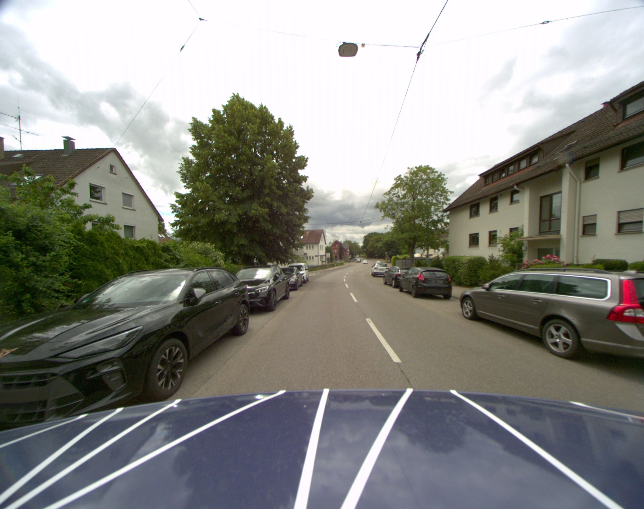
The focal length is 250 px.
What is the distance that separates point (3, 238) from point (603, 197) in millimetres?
20391

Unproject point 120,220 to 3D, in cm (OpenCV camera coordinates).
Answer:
(-1692, -278, 2121)

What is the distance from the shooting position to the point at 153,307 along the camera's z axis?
464cm

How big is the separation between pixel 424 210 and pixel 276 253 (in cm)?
1642

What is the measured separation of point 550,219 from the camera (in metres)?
14.3

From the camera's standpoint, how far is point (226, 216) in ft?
58.1

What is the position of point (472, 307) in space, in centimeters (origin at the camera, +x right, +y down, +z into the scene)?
(415, 147, 669)

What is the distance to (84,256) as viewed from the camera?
6.87 meters

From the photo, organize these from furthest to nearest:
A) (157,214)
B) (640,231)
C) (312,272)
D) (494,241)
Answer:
1. (312,272)
2. (157,214)
3. (494,241)
4. (640,231)

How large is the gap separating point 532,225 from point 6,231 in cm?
2156

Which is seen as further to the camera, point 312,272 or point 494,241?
point 312,272

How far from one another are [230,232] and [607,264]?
2295cm

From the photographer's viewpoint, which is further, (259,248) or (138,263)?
(259,248)

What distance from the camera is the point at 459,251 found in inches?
996

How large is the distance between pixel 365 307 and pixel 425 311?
7.13 ft

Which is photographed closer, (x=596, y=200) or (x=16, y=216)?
(x=16, y=216)

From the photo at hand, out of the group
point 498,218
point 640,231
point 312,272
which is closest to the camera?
point 640,231

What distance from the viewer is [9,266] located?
4684mm

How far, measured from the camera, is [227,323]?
16.0 feet

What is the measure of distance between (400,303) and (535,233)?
11297mm

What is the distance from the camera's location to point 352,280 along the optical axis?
2315 centimetres

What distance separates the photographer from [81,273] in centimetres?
668

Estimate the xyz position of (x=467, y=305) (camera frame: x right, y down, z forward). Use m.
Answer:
(4.18, 1.47, 6.93)
